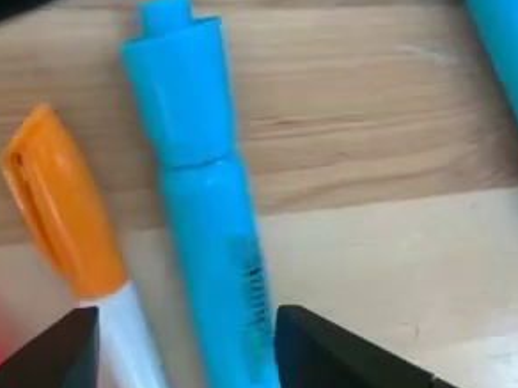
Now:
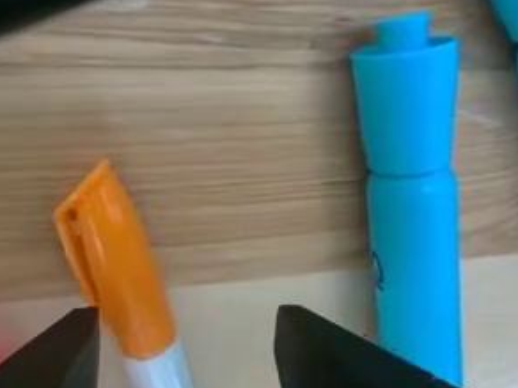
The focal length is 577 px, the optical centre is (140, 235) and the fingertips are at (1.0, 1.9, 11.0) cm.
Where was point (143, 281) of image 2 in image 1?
[92, 226]
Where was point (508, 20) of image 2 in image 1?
out of view
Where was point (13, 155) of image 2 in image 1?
out of view
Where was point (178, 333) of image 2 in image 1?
[129, 276]
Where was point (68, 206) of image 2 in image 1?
[12, 151]
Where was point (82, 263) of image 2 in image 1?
[32, 209]
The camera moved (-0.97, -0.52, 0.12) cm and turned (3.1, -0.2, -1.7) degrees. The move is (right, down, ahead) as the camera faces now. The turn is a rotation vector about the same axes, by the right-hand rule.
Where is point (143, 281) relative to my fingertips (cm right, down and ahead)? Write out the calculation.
Same point in image 1: (92, 226)
Lens distortion: small
Without the rotation = (92, 226) rotated by (-3.1, 0.2, 1.7) degrees = (94, 256)
Shift in x = 94 - 143 = -49 px
Pixels from centre = 94 - 140 = -46 px
Depth = (focal length * move right - pixels from centre * move ahead) / shift = (577 * (-0.97) - (-46) * 0.12) / (-49) = (-559.69 - (-5.52)) / (-49) = -554.17 / (-49) = 11.3 cm
Right of the camera = (x - centre x) * depth / focal length = (143 - 140) * 11.3 / 577 = 0.1 cm
Down from the camera = (y - centre y) * depth / focal length = (281 - 235) * 11.3 / 577 = 0.9 cm
From the fingertips = (right, down, depth) - fingertips = (0.1, 0.9, 11.3) - (1.0, 1.9, 11.0) = (-0.9, -1.0, 0.3) cm
Between the fingers? maybe
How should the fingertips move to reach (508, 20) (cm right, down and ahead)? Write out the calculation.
Same point in image 1: out of view, so can't triangulate
Estimated depth ≈ 11.0 cm
Right of the camera = (x - centre x) * depth / focal length = (508 - 140) * 11.0 / 577 = 7.0 cm
Down from the camera = (y - centre y) * depth / focal length = (20 - 235) * 11.0 / 577 = -4.1 cm
From the fingertips = (right, down, depth) - fingertips = (7.0, -4.1, 11.0) - (1.0, 1.9, 11.0) = (6.0, -6.0, 0.0) cm
Between the fingers? no
